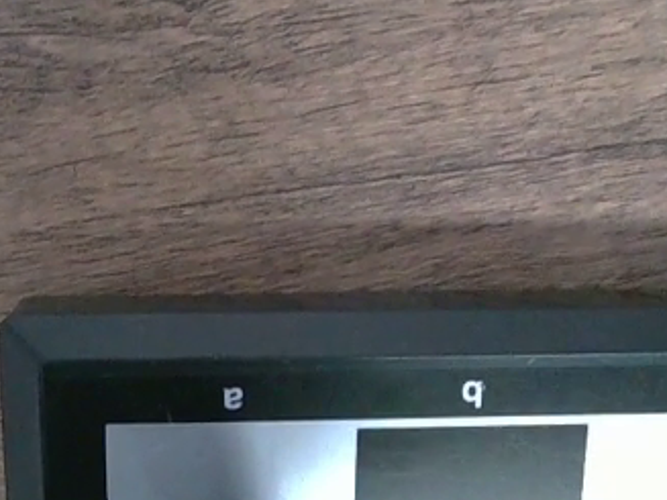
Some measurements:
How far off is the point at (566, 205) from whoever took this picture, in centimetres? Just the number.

12.5

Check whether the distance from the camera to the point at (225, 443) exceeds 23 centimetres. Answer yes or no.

No.

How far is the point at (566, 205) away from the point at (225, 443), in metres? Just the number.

0.062

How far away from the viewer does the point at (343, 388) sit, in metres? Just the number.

0.104

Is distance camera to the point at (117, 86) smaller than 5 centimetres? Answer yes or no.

No.

